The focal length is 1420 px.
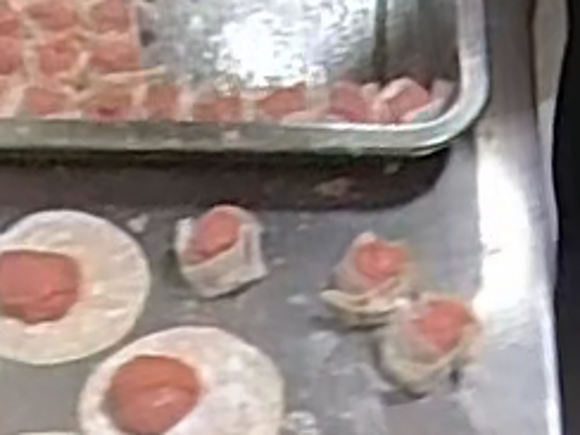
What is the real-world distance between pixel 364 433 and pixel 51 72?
0.782ft

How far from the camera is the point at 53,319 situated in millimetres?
629

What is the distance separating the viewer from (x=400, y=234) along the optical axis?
66.6cm

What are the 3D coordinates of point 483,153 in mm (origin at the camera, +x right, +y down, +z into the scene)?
(93, -31, 687)

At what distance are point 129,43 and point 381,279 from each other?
18.2 cm

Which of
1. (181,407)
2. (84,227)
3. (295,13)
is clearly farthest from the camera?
(295,13)

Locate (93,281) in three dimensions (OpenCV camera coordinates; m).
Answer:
(-0.090, 0.030, 0.648)

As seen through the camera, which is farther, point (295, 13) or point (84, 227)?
point (295, 13)

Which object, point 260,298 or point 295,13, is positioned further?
point 295,13

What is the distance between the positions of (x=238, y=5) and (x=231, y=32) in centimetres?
2.1

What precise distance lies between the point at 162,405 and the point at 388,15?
0.864 feet

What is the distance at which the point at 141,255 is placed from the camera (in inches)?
25.89

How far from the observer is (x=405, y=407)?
0.60m

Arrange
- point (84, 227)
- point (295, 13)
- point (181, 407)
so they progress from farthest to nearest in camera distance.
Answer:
point (295, 13)
point (84, 227)
point (181, 407)

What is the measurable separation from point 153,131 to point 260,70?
10.6 centimetres

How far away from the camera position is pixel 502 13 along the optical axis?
76.1 cm

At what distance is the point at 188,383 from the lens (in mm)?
596

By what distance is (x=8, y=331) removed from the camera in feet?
2.06

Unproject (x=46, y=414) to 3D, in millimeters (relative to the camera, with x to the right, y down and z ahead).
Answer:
(-105, 85, 606)

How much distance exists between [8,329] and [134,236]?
7.5cm

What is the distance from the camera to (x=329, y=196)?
2.220 ft

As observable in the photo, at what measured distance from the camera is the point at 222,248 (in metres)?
0.63
